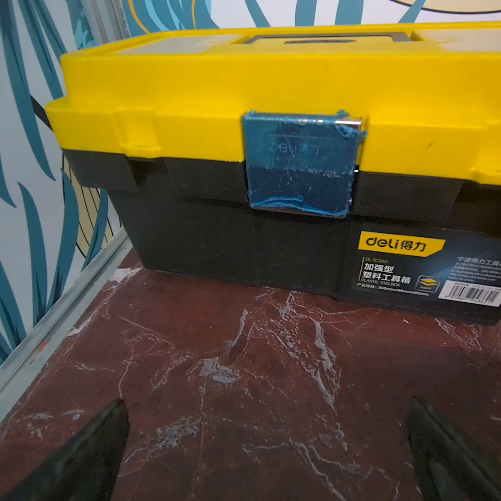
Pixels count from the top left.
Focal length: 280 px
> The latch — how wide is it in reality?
Something like 6.4 centimeters.
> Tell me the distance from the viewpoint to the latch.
I'd estimate 16.3 centimeters.
